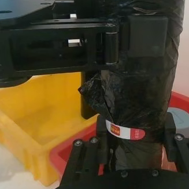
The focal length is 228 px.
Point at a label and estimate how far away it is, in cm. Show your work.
Location: (128, 132)
Edge pixels: (106, 127), (144, 137)
Span in pixels = √((144 - 106)² + (137 - 127)²) = 39 px
True span ≈ 2.5 cm
Depth = focal length × true span / span in pixels = 228 × 2.5 / 39 = 14.6 cm
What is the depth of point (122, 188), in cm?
10.2
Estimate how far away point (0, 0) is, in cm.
12.0
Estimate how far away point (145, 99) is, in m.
0.136
